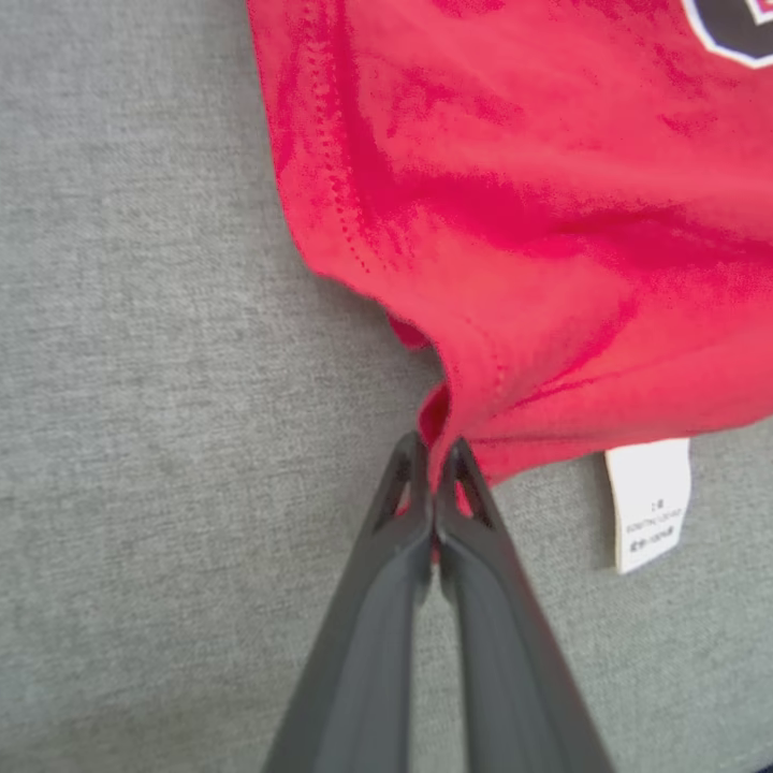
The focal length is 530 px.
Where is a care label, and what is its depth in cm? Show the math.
Location: (647, 502)
Edges: (646, 444), (658, 557)
Apparent size = √((658 − 646)² + (557 − 444)²) = 114 px
Physical size ≈ 2.9 cm
Depth = focal length × physical size / apparent size = 530 × 2.9 / 114 = 13.5 cm
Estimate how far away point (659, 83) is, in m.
0.15
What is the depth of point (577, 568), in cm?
12.9
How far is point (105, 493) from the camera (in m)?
0.10
